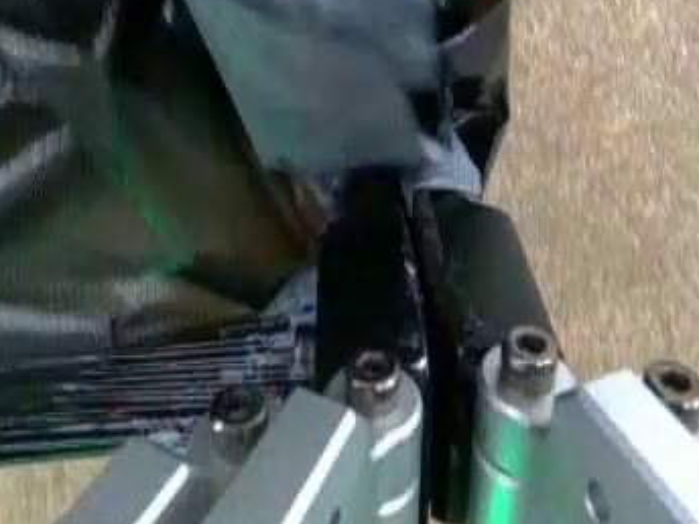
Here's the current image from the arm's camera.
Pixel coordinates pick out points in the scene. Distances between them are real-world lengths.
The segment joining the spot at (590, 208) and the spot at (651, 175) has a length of 3.7 centimetres.
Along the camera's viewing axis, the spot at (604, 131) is 36.6 centimetres out.
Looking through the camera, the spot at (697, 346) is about 33.9 centimetres away.
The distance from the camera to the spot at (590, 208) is 35.7 centimetres.
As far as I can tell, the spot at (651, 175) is 36.0 centimetres from the camera.
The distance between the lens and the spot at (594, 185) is 36.0 centimetres.
